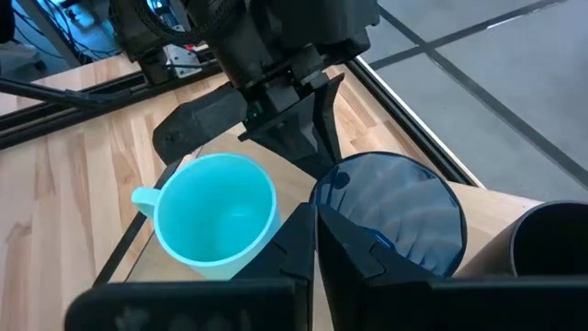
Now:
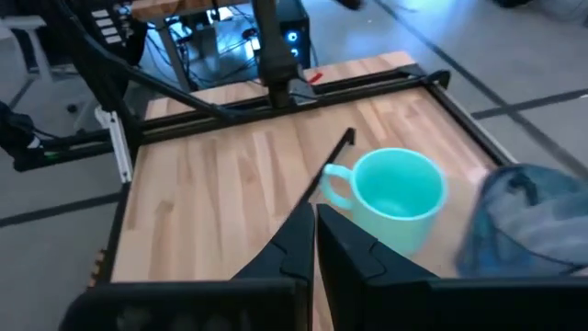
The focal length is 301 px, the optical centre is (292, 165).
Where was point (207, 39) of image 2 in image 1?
[98, 1]
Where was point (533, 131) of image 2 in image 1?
[448, 66]
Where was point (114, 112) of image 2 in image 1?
out of view
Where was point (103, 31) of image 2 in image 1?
out of view
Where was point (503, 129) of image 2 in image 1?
[422, 68]
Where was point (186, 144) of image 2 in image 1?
[45, 145]
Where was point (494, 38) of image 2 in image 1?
out of view
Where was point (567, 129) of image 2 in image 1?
[477, 61]
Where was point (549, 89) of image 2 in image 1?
[461, 23]
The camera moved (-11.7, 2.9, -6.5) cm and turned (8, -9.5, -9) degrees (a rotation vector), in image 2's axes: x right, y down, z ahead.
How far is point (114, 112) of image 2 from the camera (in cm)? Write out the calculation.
Match in image 1: out of view, so can't triangulate
Estimated depth ≈ 64.3 cm
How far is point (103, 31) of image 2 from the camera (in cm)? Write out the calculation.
Match in image 1: out of view, so can't triangulate
Estimated depth ≈ 153.6 cm
